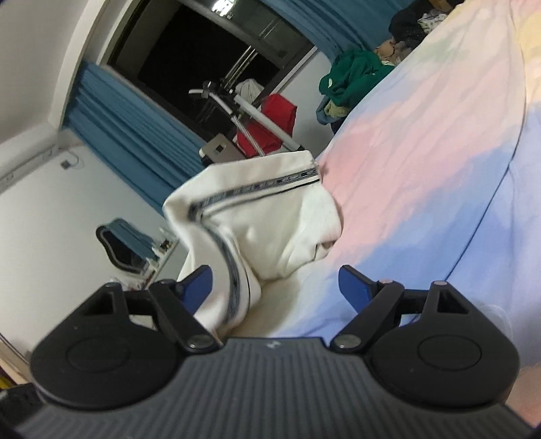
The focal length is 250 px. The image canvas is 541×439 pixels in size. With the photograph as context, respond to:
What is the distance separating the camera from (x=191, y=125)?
208.7cm

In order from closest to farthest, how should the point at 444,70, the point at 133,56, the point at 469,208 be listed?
the point at 469,208
the point at 444,70
the point at 133,56

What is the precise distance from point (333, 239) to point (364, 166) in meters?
0.134

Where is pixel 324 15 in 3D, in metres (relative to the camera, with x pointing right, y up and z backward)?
(0.290, 1.207, -1.159)

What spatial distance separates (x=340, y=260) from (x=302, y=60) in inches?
62.18

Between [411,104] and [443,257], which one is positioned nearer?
[443,257]

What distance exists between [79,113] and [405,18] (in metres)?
2.848

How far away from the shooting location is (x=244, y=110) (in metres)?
1.187

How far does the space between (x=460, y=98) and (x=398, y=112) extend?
0.128 meters

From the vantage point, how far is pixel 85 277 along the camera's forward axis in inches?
58.87

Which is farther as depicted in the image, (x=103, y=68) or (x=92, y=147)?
(x=92, y=147)

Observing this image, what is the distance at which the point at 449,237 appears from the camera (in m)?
0.190

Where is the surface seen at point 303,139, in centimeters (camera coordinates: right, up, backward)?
(19.2, 53.4, -175.0)

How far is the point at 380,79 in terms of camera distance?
0.982m

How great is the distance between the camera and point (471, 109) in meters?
0.232

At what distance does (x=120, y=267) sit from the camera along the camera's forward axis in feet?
5.730

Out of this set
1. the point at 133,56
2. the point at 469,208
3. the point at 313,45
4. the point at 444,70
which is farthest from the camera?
the point at 133,56

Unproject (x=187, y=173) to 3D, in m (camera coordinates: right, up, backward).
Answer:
(-0.769, 0.355, -2.080)

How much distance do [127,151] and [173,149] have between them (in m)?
0.558

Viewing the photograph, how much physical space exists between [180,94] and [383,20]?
1755mm

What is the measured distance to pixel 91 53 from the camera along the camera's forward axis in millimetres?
1524

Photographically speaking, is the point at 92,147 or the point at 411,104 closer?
the point at 411,104

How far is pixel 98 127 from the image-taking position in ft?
6.336
